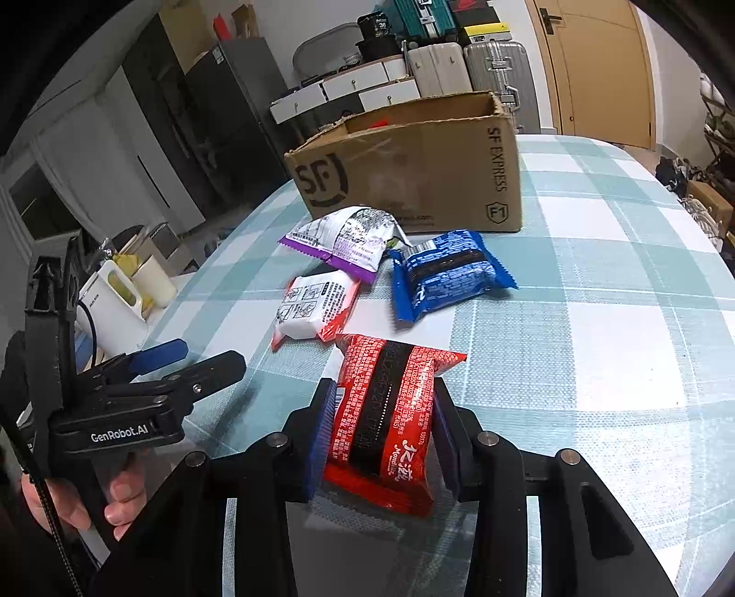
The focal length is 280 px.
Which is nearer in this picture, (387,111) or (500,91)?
(387,111)

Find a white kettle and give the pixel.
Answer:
(110, 308)

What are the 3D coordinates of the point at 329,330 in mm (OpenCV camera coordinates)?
(-32, 8, 175)

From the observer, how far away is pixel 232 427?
0.166m

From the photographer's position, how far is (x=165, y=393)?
10.2 cm

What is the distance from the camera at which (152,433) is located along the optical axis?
0.266 ft

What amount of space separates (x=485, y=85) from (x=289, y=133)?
1.372 m

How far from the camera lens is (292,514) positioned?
11.5cm

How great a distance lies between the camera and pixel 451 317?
16.9cm

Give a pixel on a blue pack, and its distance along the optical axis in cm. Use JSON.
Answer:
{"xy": [449, 273], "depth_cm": 15.9}

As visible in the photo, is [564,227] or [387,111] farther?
[387,111]

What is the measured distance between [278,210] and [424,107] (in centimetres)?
29.5

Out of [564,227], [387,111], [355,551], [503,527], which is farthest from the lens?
[387,111]

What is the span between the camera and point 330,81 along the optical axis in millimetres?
1200

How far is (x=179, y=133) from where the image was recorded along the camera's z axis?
1.564 meters

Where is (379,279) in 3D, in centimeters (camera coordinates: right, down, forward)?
(-0.1, -2.9, 21.5)

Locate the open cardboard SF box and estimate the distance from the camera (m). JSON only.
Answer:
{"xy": [413, 170], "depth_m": 0.189}

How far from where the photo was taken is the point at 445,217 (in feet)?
0.703

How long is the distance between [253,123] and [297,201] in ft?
5.538

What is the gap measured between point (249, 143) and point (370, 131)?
202.8 cm
